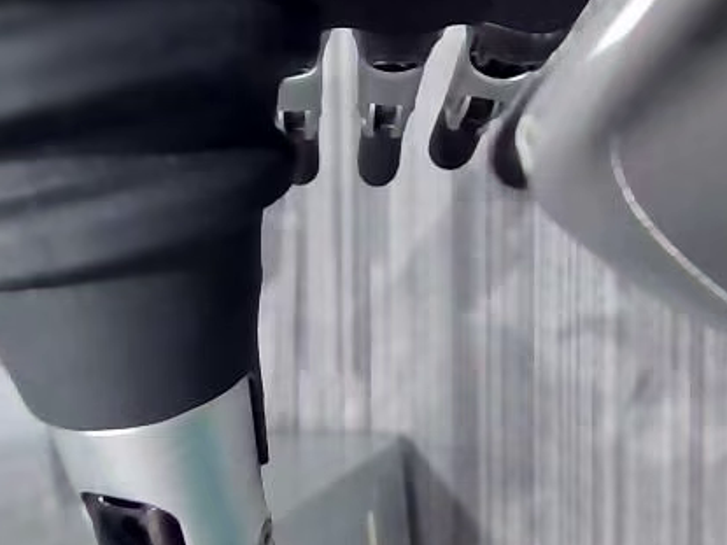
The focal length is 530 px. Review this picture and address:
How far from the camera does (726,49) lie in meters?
0.137

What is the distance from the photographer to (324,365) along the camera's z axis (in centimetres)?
64.9

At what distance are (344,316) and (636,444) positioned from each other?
0.328 meters

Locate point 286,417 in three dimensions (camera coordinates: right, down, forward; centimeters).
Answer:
(-9.8, 18.5, 65.9)

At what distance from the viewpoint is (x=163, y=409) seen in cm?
5.6

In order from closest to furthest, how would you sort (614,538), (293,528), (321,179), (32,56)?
(32,56), (293,528), (614,538), (321,179)

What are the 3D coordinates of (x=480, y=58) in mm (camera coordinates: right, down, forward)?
(27, -50, 134)

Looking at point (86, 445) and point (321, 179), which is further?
point (321, 179)

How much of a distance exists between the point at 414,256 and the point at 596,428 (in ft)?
0.845

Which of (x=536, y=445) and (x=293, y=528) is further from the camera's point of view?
(x=536, y=445)

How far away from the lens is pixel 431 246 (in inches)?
24.51

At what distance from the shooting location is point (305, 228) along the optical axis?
0.672m

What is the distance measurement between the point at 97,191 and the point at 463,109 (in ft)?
0.422

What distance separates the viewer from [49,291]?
0.049 meters

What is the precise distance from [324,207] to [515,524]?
41.7 cm

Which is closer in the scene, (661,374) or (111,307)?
(111,307)

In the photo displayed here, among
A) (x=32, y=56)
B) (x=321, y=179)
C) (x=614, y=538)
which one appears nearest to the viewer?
(x=32, y=56)

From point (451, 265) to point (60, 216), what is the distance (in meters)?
0.581

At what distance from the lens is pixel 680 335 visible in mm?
543

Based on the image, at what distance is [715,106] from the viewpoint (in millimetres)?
148

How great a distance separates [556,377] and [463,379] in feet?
0.304

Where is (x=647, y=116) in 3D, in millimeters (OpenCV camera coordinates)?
(81, -45, 167)

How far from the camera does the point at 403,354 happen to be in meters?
0.621
